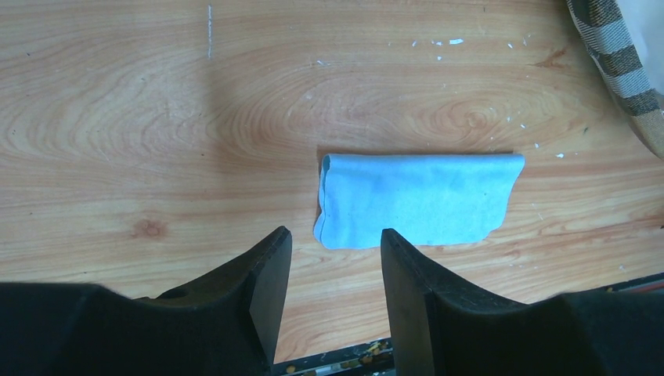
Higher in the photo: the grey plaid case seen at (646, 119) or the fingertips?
The grey plaid case seen at (646, 119) is higher in the photo.

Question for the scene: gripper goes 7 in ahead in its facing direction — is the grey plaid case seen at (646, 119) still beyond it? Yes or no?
no

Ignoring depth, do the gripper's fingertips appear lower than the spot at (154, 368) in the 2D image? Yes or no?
No.

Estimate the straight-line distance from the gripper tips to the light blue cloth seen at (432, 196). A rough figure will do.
My estimate: 4 in.

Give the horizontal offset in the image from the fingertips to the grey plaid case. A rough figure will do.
About 7 in right.

